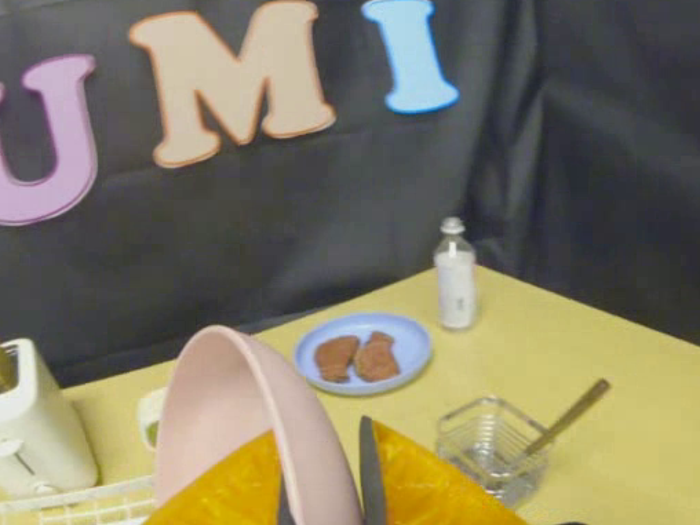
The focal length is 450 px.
Find the depth of the spot at pixel (x=59, y=98). Measure in centimetres. Reply in plain English.
=> Relative to the camera, the spot at pixel (x=59, y=98) sits at a depth of 58.3cm.
is the camera less than 50cm away from the spot at pixel (x=487, y=256)
Reply YES or NO.
=> NO
Could you estimate how far the spot at pixel (x=272, y=274) is from the camera? Measure in centimetres. Reply in plain English.
=> The spot at pixel (x=272, y=274) has a depth from the camera of 89.1cm.
Is the spot at pixel (x=569, y=462) more remote from the camera than the spot at pixel (x=374, y=134)? Reply YES or NO.
=> NO
What's the straight distance from the spot at pixel (x=272, y=274) over to the spot at pixel (x=487, y=256)? Measure in centimetres. Reply in plain English.
=> From the spot at pixel (x=272, y=274) to the spot at pixel (x=487, y=256) it is 59.6cm.
Let me know the depth of the spot at pixel (x=493, y=335). Measure in centimetres. Reply in plain English.
=> The spot at pixel (x=493, y=335) is at a depth of 70.2cm.
How far does the spot at pixel (x=573, y=478) lie from the point of view of this shot? Measure in centimetres. Reply in plain English.
=> The depth of the spot at pixel (x=573, y=478) is 37.1cm.
